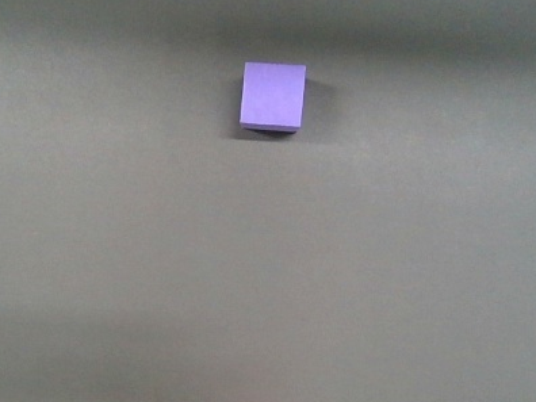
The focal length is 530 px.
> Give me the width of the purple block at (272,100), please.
5.9 cm
